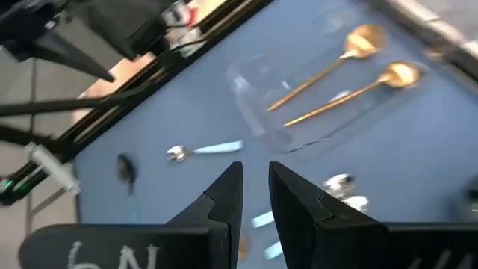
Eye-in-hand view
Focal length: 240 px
Suppose the image were accidentally flipped horizontally. Would the silver spoon at (178, 152) then show up to the left or right of the gold spoon at (366, 39)? Return JSON. -> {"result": "right"}
Scanning the image like a line of Arabic text, which would you come to first, the gold spoon at (366, 39) or the handle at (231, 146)? Return JSON. -> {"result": "the gold spoon"}
